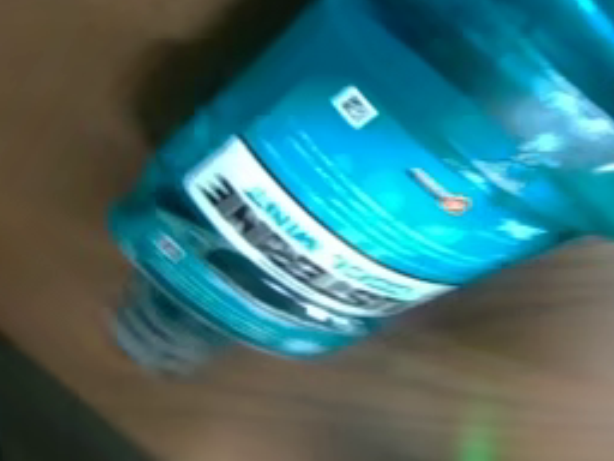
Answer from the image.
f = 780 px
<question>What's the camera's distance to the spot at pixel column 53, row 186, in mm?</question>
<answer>239 mm</answer>
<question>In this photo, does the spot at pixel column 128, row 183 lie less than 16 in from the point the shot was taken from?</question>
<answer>Yes</answer>
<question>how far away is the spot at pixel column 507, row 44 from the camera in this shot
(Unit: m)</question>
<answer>0.113 m</answer>
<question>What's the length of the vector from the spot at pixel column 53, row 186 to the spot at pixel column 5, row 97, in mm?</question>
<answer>36 mm</answer>
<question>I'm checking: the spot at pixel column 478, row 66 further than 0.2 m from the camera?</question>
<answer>No</answer>
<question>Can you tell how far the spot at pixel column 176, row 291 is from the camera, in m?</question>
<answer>0.192 m</answer>
